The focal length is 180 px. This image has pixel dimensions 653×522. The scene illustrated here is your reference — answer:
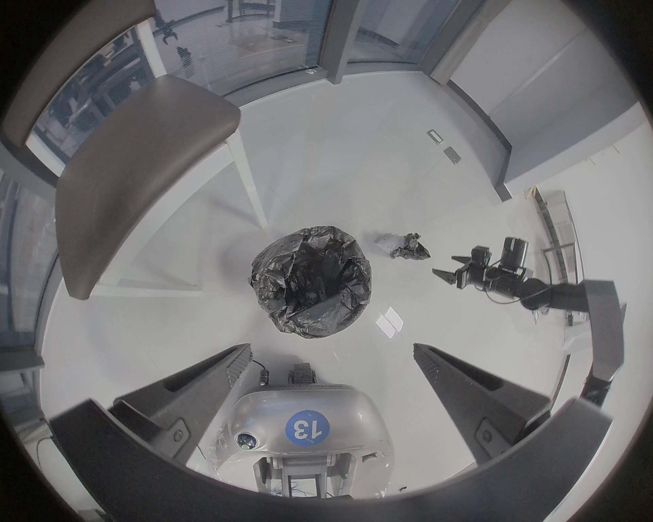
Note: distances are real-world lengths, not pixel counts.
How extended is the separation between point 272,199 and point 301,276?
367 millimetres

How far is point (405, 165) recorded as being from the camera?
2.577ft

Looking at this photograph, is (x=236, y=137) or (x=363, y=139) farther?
(x=363, y=139)

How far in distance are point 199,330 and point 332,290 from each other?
1.618 feet

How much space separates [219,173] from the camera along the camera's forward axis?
607 millimetres

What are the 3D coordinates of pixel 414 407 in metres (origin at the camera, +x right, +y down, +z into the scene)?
(0.396, 0.660, 0.603)

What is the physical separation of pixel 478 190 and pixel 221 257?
148.4cm

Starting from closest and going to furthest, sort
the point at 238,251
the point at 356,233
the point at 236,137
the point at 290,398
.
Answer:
the point at 236,137 → the point at 290,398 → the point at 238,251 → the point at 356,233

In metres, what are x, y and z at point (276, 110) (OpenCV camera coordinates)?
(-0.256, -0.767, 0.709)

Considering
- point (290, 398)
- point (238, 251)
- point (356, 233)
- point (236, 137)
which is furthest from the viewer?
point (356, 233)

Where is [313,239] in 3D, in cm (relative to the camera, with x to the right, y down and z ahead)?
(-2.7, -4.8, 37.1)

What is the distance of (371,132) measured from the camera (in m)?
0.786

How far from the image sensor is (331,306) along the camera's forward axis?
365 millimetres

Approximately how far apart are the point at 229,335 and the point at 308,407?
0.363 metres

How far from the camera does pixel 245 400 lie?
31.9 cm

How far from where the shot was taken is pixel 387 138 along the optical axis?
799 millimetres

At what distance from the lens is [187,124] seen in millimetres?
161

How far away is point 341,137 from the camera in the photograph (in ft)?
2.432

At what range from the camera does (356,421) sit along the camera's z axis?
317mm

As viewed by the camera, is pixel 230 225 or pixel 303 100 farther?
pixel 303 100

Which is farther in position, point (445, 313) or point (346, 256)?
point (445, 313)

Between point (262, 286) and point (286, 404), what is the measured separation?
10.55 inches

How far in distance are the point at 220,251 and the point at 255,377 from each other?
45.2 cm
